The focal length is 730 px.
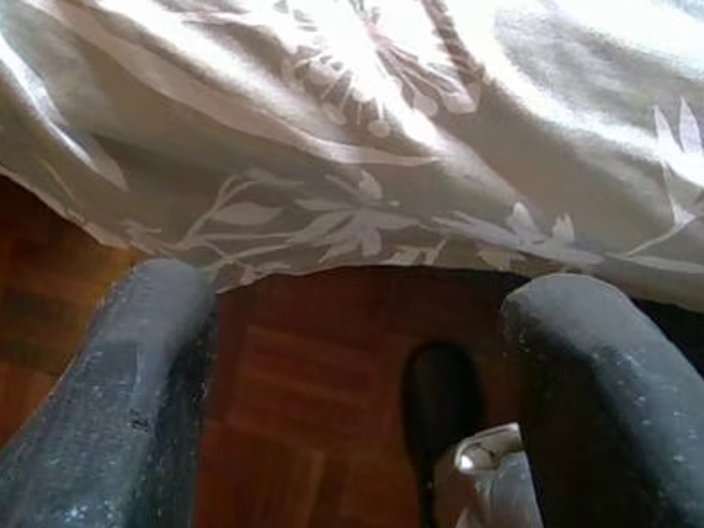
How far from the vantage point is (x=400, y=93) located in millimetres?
252

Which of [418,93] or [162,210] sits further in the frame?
[162,210]

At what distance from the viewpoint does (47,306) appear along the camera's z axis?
2.367 ft

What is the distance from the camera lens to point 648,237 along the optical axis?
0.266 metres

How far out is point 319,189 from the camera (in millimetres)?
292

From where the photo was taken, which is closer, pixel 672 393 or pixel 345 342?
pixel 672 393

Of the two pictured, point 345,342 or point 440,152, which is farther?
point 345,342

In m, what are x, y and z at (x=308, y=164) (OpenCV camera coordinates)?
(-0.017, -0.038, 0.270)

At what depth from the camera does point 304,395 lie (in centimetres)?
70.8

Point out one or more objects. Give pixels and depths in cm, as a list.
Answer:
- sheet [536,2]: 24.1 cm

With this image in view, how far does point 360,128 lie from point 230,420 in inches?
20.21

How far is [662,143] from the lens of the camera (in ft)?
0.805

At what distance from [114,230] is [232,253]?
0.065 meters

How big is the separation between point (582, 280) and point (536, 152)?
166 mm

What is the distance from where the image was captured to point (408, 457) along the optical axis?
70.6 centimetres

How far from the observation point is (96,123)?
0.919 ft

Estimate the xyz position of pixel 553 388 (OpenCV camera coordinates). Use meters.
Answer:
(0.024, 0.015, 0.086)

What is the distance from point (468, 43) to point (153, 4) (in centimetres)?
11.2
